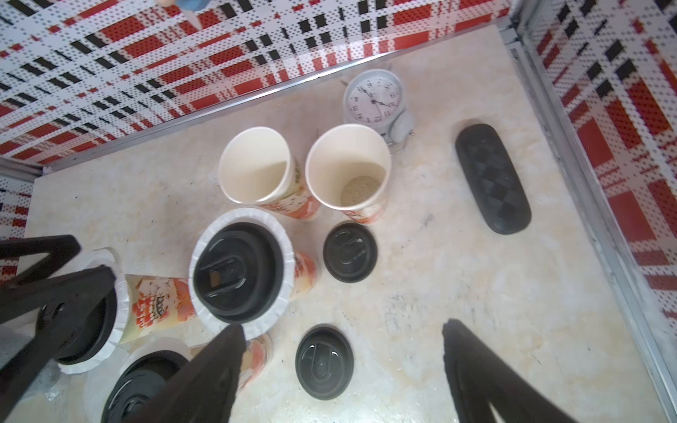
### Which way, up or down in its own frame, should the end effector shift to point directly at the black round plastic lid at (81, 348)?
down

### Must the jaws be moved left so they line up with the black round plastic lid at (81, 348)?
yes

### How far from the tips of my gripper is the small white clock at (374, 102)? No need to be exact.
37 cm

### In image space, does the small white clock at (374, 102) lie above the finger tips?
yes

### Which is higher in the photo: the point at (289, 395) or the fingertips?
the fingertips

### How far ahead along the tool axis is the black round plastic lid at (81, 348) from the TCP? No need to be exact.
10 cm

